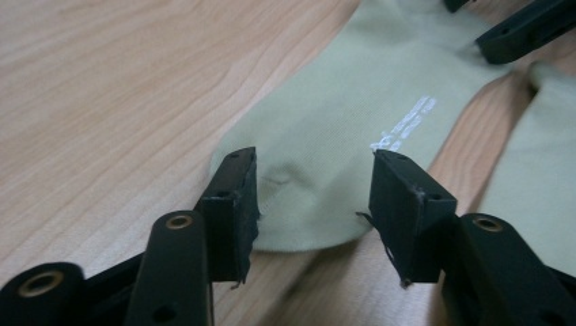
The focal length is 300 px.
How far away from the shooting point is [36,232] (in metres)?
0.106

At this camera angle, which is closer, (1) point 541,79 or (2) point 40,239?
(2) point 40,239

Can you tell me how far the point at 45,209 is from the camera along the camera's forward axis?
11.0 centimetres

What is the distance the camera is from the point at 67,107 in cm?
13.2

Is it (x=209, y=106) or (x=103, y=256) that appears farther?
(x=209, y=106)

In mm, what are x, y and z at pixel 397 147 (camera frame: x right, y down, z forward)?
(44, -6, 116)

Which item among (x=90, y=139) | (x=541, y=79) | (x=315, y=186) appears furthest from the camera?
(x=541, y=79)

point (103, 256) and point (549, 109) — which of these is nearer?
point (103, 256)

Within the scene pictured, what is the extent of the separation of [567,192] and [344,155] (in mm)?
100

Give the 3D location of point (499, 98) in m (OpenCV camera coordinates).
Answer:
(0.110, -0.033, 0.151)

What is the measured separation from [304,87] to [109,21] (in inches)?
4.58

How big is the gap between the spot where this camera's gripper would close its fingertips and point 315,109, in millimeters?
32

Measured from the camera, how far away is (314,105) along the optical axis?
12.7cm

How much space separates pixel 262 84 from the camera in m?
0.144

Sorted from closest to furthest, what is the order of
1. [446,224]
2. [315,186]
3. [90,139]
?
1. [446,224]
2. [315,186]
3. [90,139]

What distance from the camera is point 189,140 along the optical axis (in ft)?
0.418

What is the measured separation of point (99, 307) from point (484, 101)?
0.176m

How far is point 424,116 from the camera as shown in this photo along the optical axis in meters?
0.134

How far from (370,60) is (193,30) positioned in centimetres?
9.6

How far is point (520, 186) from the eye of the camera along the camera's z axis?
0.125m

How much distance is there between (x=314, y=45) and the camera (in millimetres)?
159

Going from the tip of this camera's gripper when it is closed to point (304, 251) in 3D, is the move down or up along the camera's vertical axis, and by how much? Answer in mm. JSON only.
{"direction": "down", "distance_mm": 24}

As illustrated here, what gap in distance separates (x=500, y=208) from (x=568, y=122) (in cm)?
6.4

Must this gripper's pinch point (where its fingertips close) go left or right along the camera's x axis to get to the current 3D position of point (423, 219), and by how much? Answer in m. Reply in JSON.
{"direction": "right", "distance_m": 0.021}

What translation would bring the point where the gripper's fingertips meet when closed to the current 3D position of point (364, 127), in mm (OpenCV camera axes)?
(21, -21, 7)

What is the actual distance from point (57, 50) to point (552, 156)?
243mm

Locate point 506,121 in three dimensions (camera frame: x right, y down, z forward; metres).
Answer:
(0.108, -0.020, 0.144)
